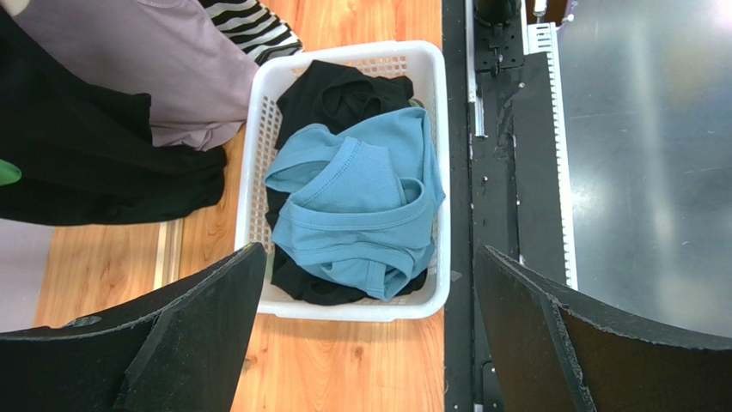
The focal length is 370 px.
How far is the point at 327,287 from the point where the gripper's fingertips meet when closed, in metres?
0.29

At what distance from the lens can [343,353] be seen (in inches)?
20.28

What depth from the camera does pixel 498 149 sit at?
52.7cm

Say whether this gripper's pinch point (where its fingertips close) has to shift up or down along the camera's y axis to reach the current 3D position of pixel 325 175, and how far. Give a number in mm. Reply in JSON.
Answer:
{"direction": "up", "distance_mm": 53}

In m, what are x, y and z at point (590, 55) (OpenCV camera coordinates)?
(0.314, -0.222, 0.527)

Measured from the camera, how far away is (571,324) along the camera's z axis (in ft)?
0.26

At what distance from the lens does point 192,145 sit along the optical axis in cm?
58.8

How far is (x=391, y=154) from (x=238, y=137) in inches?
12.78

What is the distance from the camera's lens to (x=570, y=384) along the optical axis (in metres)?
0.08

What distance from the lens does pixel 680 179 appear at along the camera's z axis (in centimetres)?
46.7

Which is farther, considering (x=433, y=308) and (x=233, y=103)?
(x=233, y=103)

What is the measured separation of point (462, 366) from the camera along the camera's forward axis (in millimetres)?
486

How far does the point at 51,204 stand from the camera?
1.642 ft

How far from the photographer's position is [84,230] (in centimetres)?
65.9

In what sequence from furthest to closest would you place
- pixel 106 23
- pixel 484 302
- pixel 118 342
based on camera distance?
pixel 106 23, pixel 484 302, pixel 118 342

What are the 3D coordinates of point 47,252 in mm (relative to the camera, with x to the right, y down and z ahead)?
(-589, 79, 666)

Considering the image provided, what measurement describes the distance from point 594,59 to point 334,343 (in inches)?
21.58

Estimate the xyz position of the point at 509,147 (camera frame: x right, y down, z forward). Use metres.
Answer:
(0.195, -0.088, 0.524)

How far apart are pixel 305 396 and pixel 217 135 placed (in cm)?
43.0

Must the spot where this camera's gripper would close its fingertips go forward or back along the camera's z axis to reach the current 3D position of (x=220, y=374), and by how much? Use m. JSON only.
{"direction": "back", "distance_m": 0.044}

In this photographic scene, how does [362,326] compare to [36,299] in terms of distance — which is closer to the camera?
[362,326]

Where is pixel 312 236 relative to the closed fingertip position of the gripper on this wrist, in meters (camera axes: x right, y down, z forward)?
(-0.061, 0.010, 0.234)

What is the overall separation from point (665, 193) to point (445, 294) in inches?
12.67

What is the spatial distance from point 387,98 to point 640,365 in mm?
451

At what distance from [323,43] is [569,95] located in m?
0.40

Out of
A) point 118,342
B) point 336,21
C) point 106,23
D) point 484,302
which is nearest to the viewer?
point 118,342

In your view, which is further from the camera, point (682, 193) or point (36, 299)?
point (36, 299)
